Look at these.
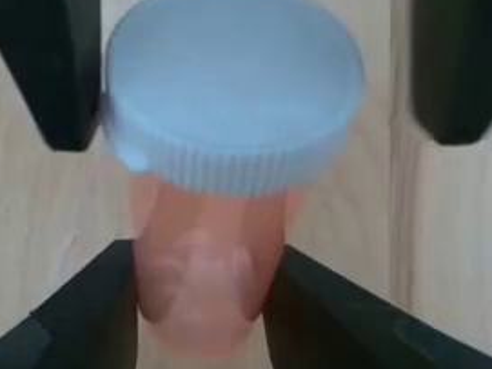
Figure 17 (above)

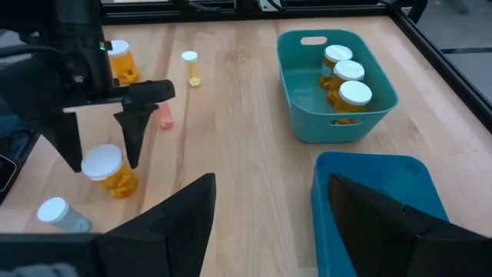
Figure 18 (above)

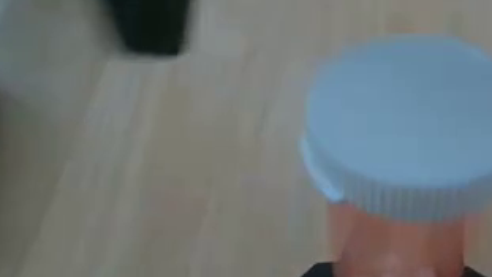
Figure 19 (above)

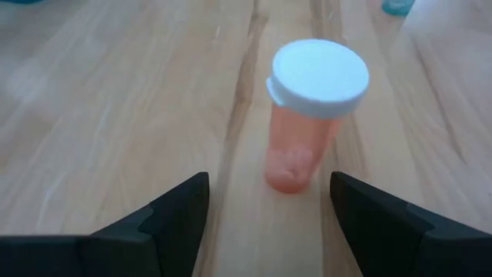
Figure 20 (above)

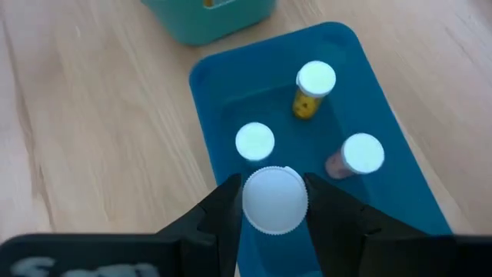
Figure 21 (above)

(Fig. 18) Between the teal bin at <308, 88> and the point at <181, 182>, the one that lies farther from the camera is the teal bin at <308, 88>.
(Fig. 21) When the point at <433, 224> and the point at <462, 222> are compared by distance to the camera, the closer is the point at <433, 224>.
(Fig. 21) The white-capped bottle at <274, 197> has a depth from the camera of 9.8 centimeters.
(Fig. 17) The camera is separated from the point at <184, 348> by 10.5 centimeters.
